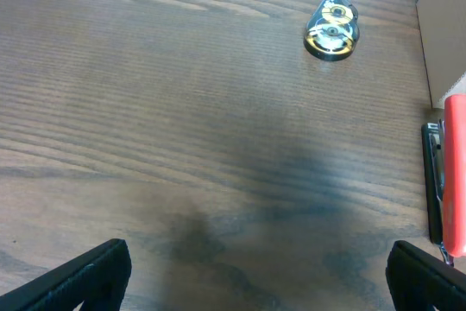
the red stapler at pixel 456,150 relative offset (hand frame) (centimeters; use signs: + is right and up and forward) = 11.9, 0.3, 7.8
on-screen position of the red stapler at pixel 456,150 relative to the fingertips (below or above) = above
